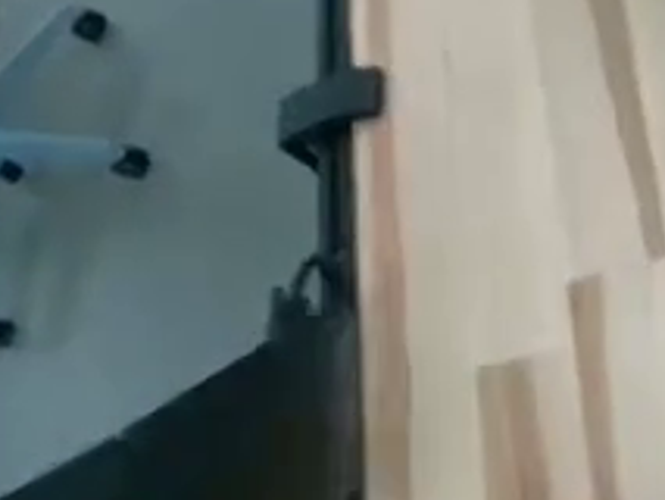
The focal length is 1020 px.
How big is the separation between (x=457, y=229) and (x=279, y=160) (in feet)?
4.039

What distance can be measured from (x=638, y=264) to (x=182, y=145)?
147.5cm

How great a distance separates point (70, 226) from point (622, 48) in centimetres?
157.8

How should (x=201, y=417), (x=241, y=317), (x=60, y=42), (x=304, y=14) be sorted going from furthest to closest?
(x=60, y=42), (x=304, y=14), (x=241, y=317), (x=201, y=417)

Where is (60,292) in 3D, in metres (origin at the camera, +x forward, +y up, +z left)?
(1.839, -0.067, 0.451)

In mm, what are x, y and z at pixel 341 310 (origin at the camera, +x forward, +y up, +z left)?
(460, -26, -6)

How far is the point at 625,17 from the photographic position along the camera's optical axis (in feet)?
1.396

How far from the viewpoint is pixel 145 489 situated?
0.232 ft

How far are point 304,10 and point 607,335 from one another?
4.719 ft

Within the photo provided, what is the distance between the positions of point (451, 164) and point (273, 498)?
0.381 meters

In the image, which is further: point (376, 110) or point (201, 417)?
point (376, 110)

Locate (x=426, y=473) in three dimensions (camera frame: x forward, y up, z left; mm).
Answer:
(409, -88, -38)

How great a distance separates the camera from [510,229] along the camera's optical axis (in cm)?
42.4

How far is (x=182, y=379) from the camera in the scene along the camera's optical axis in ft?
5.282

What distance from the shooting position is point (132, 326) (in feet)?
5.618

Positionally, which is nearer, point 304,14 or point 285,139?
point 285,139

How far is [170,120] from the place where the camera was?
184.1 centimetres

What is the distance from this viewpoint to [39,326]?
6.038ft

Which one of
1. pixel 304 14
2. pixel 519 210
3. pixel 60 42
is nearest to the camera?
pixel 519 210

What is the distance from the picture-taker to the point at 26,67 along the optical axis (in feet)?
6.729

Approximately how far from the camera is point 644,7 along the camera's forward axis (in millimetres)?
422

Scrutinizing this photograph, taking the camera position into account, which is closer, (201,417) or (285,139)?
(201,417)

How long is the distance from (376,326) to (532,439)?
0.300ft
